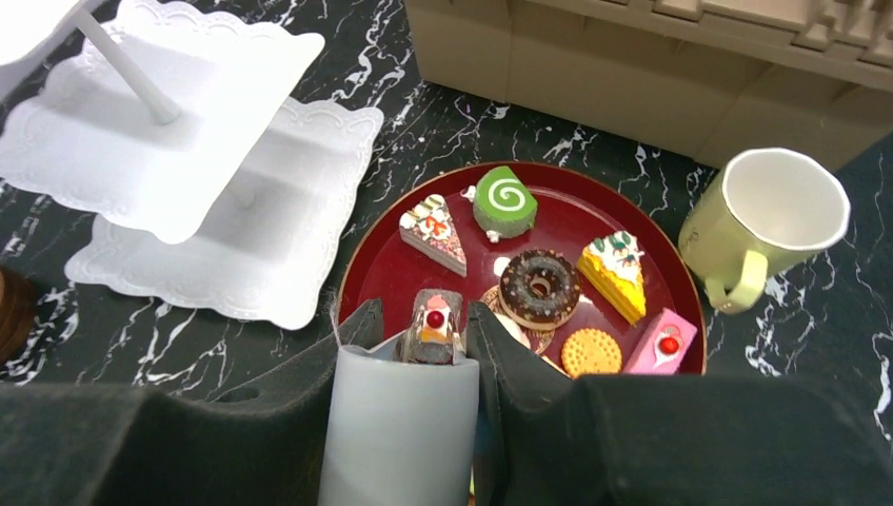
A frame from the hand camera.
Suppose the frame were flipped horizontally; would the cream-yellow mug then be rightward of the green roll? no
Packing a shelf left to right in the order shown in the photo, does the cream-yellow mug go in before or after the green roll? after
